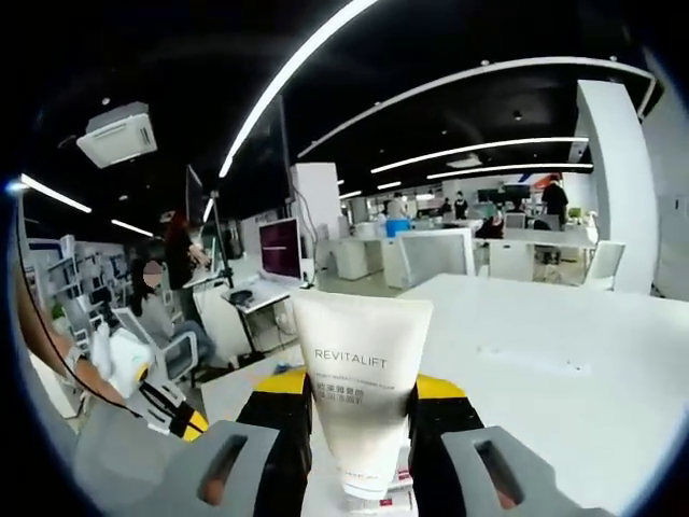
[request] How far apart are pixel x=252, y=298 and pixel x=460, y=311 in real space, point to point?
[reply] 71.3 cm.
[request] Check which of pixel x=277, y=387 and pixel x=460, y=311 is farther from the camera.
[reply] Pixel x=460, y=311.
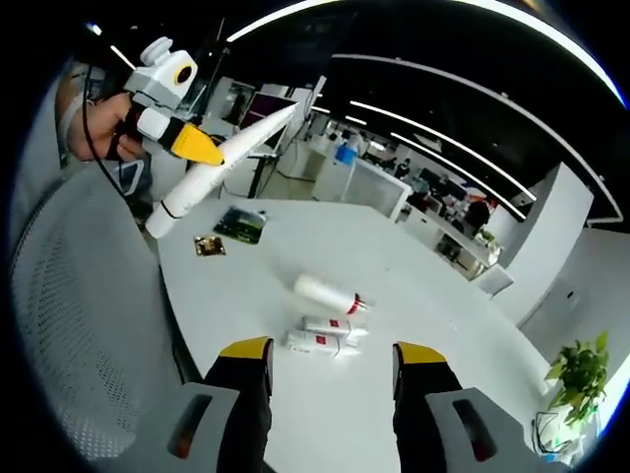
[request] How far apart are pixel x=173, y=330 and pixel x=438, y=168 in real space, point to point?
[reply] 586.6 cm.
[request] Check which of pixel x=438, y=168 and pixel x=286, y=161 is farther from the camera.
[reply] Pixel x=438, y=168.
